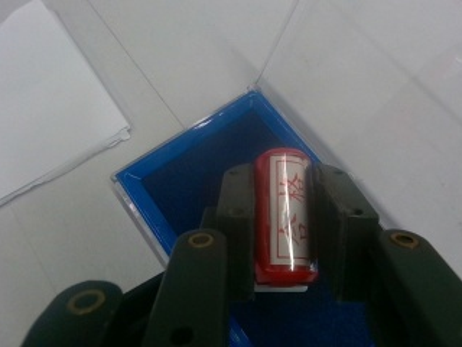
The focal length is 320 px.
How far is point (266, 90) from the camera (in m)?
0.185
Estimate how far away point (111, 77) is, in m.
0.181
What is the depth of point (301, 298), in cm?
13.1
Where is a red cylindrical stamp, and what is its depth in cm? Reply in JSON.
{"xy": [286, 269], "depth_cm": 8.5}
